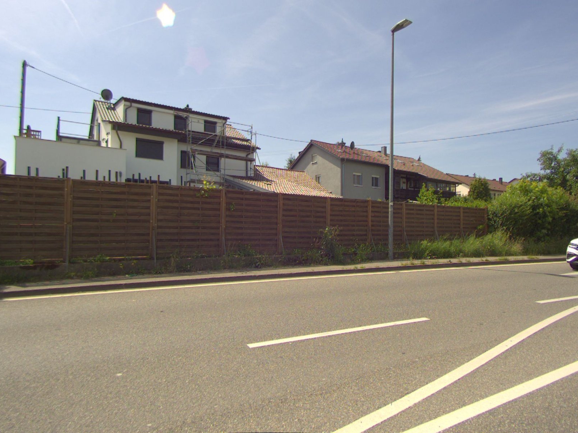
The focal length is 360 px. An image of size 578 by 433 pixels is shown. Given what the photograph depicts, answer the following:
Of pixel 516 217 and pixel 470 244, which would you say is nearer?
pixel 470 244

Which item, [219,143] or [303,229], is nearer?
[303,229]

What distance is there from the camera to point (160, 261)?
341 inches

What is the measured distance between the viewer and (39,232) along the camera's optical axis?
7533mm

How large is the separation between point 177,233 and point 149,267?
43.8 inches

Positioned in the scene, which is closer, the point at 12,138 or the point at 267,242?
the point at 267,242

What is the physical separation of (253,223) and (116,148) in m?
12.4

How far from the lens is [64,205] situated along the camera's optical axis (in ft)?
25.4

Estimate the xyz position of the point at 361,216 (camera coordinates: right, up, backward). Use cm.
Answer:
(254, 1, -1276)

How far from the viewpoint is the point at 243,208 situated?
403 inches

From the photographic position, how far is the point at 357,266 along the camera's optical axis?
1025cm

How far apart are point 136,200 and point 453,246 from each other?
11.8 m

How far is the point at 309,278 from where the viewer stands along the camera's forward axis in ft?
27.8

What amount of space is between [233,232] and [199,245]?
1072 millimetres

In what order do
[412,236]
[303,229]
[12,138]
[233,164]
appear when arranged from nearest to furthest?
[303,229] < [412,236] < [12,138] < [233,164]

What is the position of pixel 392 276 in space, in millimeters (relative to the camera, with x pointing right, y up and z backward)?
(2648, -1466, -9222)

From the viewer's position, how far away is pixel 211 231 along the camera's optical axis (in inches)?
382

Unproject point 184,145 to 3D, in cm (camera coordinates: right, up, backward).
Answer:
(-763, 502, -2567)

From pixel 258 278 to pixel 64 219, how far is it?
4.57 m

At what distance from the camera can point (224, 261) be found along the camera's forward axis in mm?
9518

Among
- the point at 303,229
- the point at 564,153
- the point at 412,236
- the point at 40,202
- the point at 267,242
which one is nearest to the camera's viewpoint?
the point at 40,202

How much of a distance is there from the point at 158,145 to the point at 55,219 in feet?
52.2

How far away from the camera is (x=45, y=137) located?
16.9m
